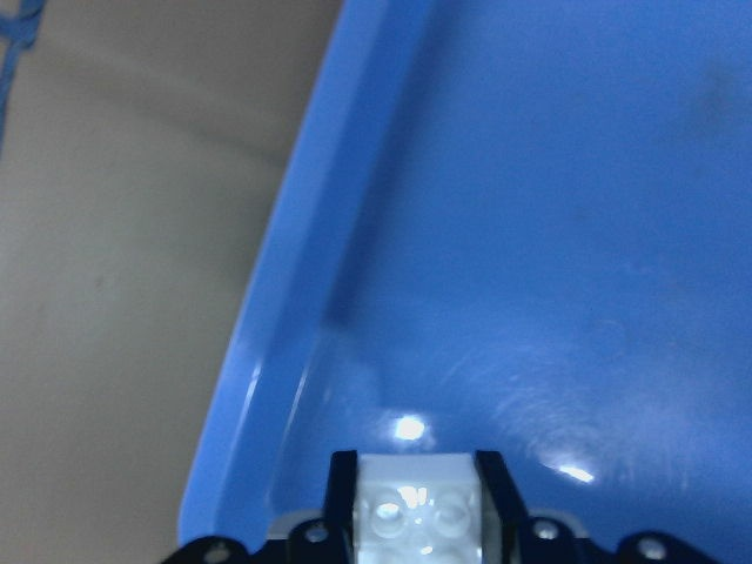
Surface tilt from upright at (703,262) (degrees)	89
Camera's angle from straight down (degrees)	9
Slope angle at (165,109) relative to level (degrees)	0
